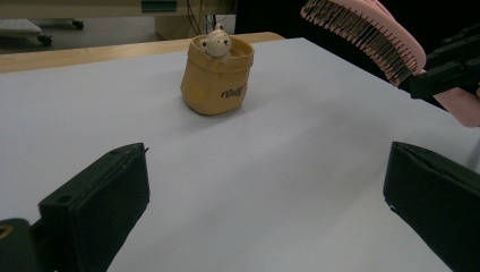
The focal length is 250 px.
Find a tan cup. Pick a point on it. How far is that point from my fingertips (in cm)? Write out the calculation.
Where the fingertips would meet: pixel (261, 152), depth ≈ 11.4 cm
Tan cup: pixel (214, 82), depth ≈ 27.8 cm
Forward = object depth - fingertip depth = 27.8 - 11.4 = 16.4 cm
Right of the fingertips ≈ -3.9 cm
Down from the fingertips ≈ -6.8 cm
Total distance = √(forward² + right² + down²) = √(16.4² + (-3.9)² + (-6.8)²) = 18.2 cm
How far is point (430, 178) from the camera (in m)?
0.070
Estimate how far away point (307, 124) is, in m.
0.343
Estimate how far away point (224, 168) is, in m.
0.250
